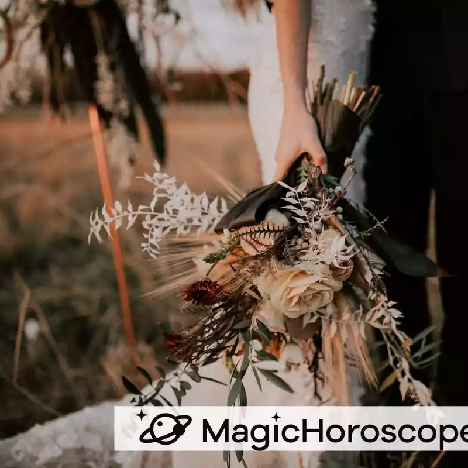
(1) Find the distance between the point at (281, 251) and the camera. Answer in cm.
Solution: 101.5 centimetres
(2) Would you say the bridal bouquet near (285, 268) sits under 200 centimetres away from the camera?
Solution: yes
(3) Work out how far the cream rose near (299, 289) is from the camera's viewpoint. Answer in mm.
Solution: 976 millimetres
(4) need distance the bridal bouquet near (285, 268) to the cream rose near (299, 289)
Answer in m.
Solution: 0.035 metres
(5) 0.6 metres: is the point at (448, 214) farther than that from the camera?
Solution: yes
